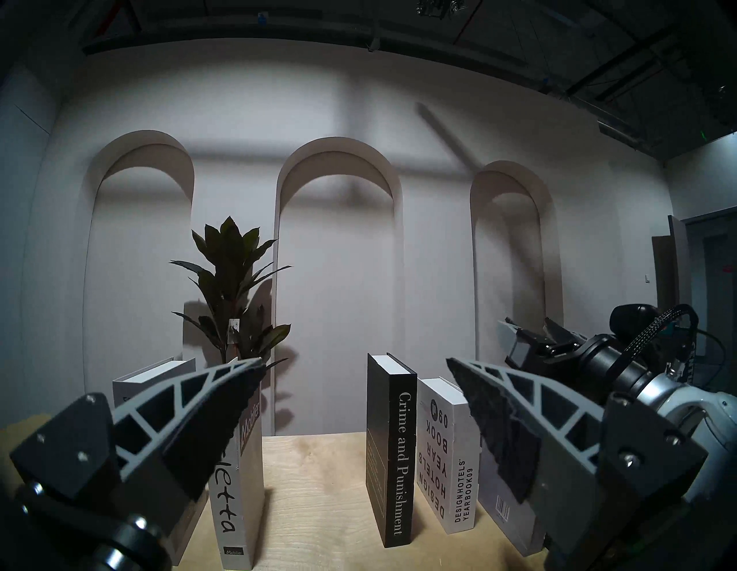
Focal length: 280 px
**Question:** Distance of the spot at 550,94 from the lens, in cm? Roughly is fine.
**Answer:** 221 cm

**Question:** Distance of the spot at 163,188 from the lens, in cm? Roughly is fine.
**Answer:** 169 cm

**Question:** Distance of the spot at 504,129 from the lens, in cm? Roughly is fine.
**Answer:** 201 cm

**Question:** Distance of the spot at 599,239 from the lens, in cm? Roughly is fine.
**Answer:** 210 cm

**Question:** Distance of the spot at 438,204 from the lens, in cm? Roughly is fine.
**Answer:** 184 cm

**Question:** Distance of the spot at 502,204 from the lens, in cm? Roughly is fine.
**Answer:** 217 cm

